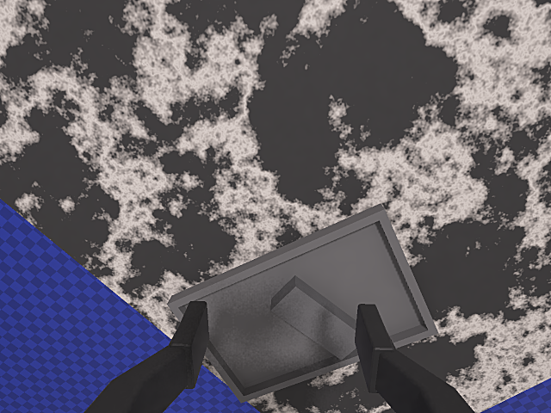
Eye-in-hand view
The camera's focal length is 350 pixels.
Give the depth of the block at (315, 317) relative to the camera. Roughly is fine. Spell it out. Twenty-five centimetres
The tray at (331, 268) closer than 20 centimetres to the lens? True or false? False
The spot at (115, 259) or the spot at (95, 68), farther from camera? The spot at (115, 259)
Less than 12 centimetres from the camera: is that where the spot at (164, 33) is? True or false? False
How much distance separates the camera from the spot at (368, 213)? Roughly is fine. Spell it out. Twenty-three centimetres
